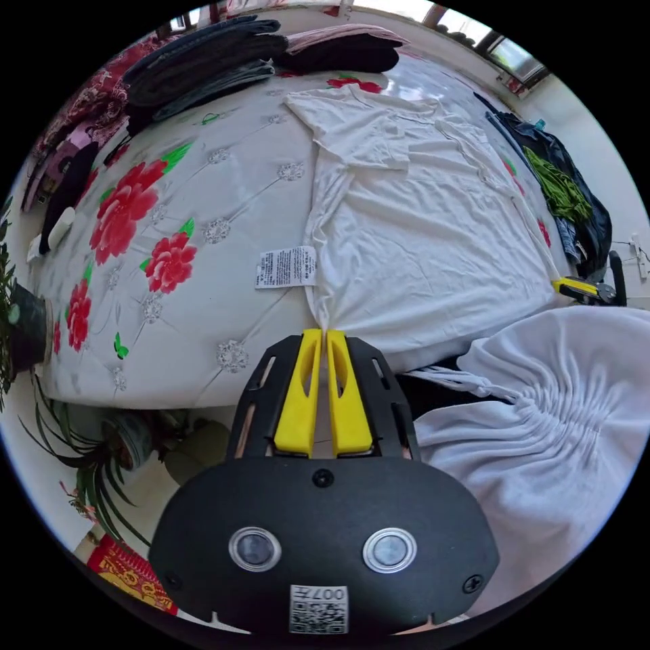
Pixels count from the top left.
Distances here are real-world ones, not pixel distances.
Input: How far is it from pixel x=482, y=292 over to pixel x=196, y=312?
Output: about 368 millimetres
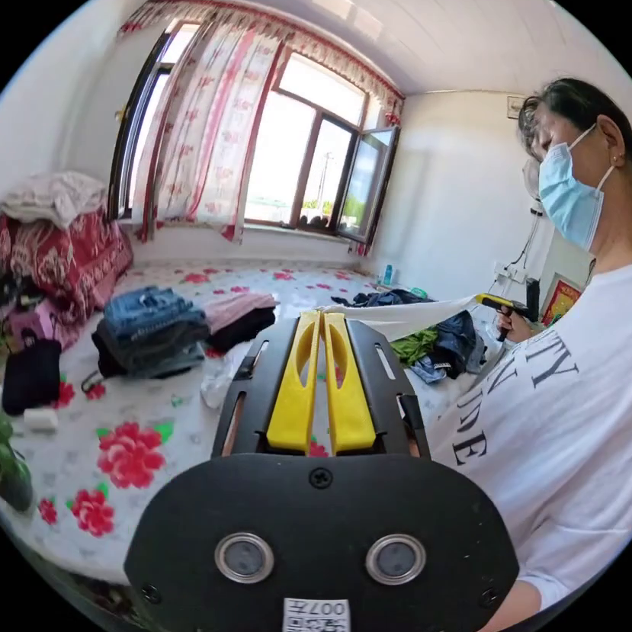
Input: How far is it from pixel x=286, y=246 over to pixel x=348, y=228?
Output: about 990 millimetres
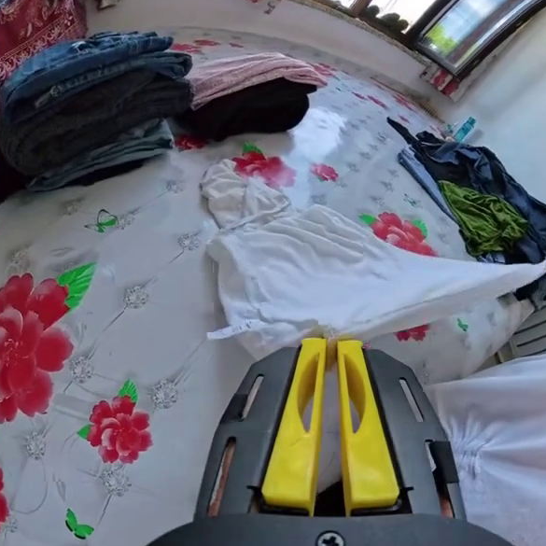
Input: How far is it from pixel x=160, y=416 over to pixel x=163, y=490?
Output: about 89 millimetres
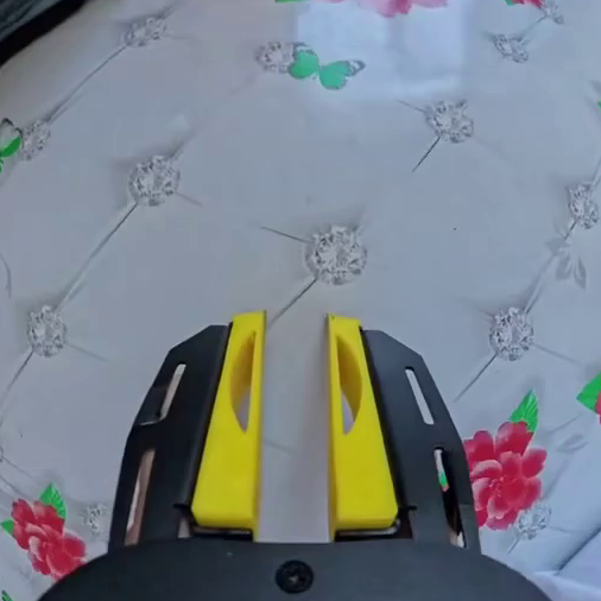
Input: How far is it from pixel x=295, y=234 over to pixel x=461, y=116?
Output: about 147 millimetres
